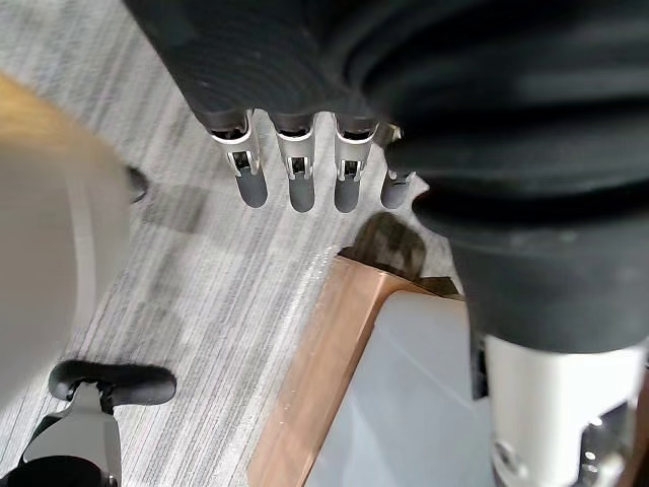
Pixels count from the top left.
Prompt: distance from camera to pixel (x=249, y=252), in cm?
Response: 60.0 cm

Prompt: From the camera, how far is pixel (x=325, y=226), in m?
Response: 0.659 m

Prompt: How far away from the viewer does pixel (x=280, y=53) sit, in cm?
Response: 6.1 cm

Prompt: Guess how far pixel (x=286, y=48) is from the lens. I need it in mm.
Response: 59 mm

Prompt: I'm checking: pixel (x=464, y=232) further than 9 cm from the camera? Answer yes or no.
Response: no

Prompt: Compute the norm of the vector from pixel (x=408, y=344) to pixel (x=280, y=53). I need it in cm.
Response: 40.4 cm

